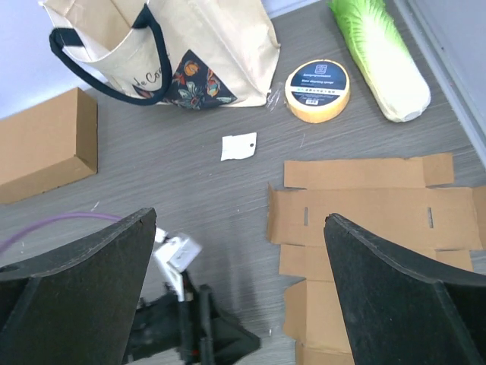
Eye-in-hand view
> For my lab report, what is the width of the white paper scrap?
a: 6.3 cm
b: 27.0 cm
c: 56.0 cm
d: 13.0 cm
a: 6.3 cm
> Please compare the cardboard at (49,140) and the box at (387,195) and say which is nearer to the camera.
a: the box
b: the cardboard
a: the box
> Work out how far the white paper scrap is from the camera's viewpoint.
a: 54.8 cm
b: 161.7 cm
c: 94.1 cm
a: 54.8 cm
